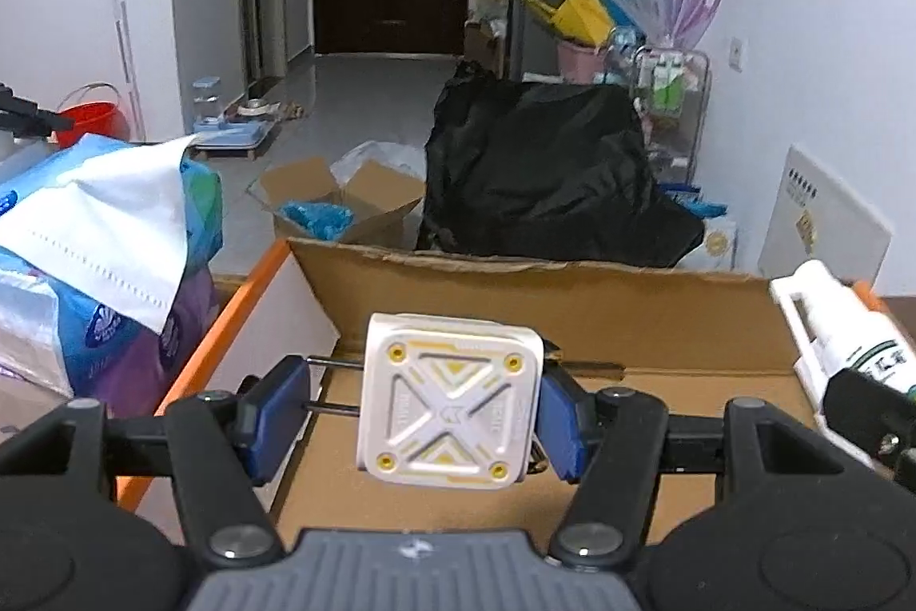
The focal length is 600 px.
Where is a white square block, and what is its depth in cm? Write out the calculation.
Pixel: (450, 403)
Opposite edges: (361, 395), (537, 411)
Size in pixels = sqrt((537 - 361)**2 + (411 - 395)**2) = 177 px
Physical size ~ 3.8 cm
Depth = focal length * physical size / size in pixels = 600 * 3.8 / 177 = 12.9 cm
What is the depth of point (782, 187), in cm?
118.5
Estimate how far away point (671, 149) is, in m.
1.776
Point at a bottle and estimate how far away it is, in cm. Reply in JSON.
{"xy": [846, 351], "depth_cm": 14.0}
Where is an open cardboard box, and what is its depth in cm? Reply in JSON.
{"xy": [542, 303], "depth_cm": 30.1}
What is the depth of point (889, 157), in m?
0.810
